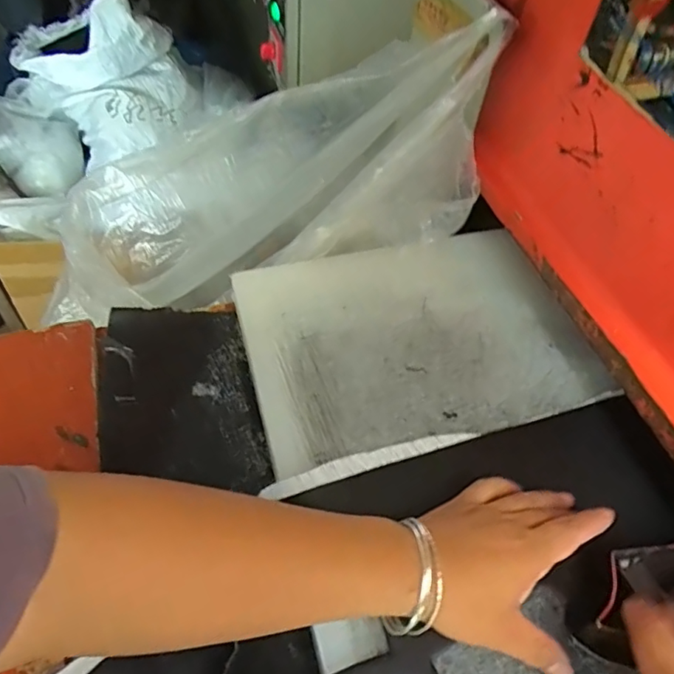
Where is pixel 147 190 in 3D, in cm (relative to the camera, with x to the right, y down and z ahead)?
(-25.1, -19.5, 70.6)

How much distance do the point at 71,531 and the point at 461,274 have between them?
1.327 feet

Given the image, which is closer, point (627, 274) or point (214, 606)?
point (214, 606)

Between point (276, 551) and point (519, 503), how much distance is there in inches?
7.17

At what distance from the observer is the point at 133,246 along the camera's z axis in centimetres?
73.5

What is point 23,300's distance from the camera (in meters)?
1.17

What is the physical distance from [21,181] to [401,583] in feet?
4.07

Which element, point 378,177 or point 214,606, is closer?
point 214,606

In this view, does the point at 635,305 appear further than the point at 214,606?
Yes

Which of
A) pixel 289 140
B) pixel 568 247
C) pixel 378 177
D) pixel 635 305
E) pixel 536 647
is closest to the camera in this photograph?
pixel 536 647

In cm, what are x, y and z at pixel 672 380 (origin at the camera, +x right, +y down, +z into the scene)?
(24.9, 3.2, 39.8)

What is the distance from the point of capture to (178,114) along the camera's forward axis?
46.17 inches

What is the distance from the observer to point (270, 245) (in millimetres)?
648

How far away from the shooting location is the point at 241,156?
0.67 meters

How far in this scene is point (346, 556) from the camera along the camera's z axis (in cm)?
31.6

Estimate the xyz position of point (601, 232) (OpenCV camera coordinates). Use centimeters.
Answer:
(22.0, -8.8, 44.3)

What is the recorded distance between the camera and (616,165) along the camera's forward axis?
42.3 cm

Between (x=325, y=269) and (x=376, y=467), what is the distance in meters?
0.21

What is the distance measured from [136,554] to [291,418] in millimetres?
187

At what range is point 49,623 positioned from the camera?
264mm

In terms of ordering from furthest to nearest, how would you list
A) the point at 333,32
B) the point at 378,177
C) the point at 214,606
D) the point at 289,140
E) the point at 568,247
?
1. the point at 333,32
2. the point at 289,140
3. the point at 378,177
4. the point at 568,247
5. the point at 214,606

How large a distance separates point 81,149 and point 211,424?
1042 millimetres

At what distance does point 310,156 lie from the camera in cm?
60.8
